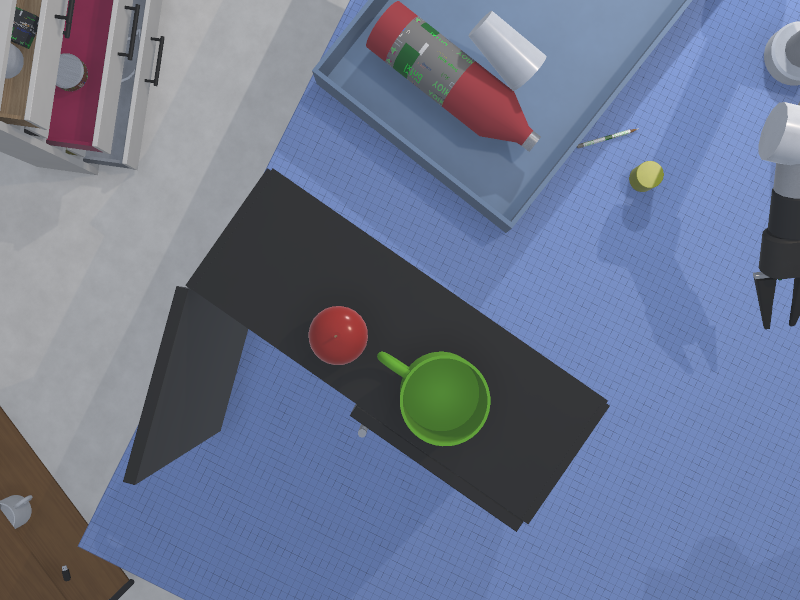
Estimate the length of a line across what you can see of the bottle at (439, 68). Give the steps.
Actual size: about 31.1 cm
Edges: (378, 20), (534, 143)
Size in the image = sqrt((534 - 378)^2 + (143 - 20)^2) = 199 px
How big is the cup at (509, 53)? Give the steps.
Actual size: about 11.1 cm
Edges: (479, 23), (531, 75)
Size in the image = sqrt((531 - 479)^2 + (75 - 23)^2) = 74 px
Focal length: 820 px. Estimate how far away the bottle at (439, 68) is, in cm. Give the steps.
Depth = focal length * actual size / size in the image = 820 * 31.1 / 199 = 128.2 cm
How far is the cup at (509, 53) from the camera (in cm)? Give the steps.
Depth = focal length * actual size / size in the image = 820 * 11.1 / 74 = 123.0 cm
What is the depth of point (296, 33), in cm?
225.5
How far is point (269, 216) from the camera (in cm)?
91.9
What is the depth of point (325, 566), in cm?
134.8
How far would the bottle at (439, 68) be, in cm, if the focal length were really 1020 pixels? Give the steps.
Depth = focal length * actual size / size in the image = 1020 * 31.1 / 199 = 159.4 cm
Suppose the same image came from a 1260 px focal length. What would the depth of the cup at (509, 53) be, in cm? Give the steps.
Depth = focal length * actual size / size in the image = 1260 * 11.1 / 74 = 189.0 cm
